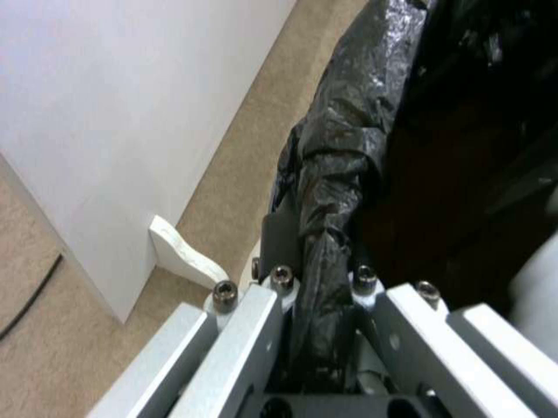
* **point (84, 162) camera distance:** 0.302 metres.
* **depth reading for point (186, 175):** 0.556 metres.
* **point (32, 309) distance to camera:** 0.489 metres.
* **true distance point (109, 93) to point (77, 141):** 0.053 metres.
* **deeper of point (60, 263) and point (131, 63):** Point (60, 263).
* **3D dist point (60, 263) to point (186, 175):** 0.264 metres.
